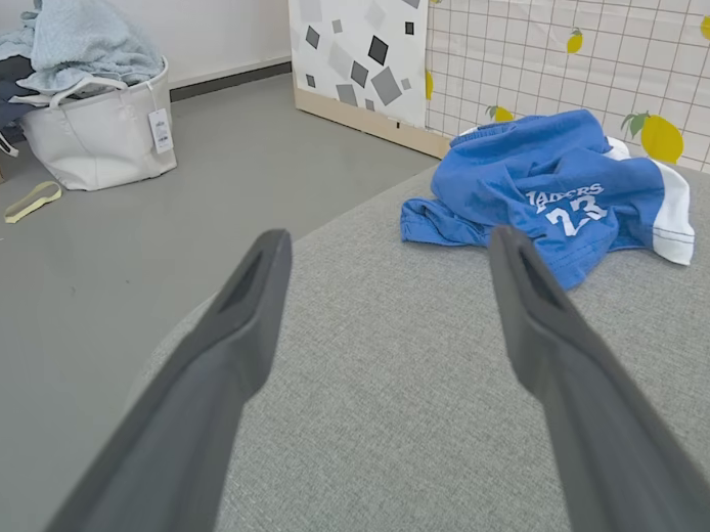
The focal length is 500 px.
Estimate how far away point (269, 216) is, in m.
1.120
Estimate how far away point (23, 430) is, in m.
0.650
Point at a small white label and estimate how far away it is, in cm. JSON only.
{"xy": [160, 123], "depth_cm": 123.5}
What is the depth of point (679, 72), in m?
0.880
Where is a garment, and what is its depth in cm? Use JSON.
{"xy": [532, 177], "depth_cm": 35.6}
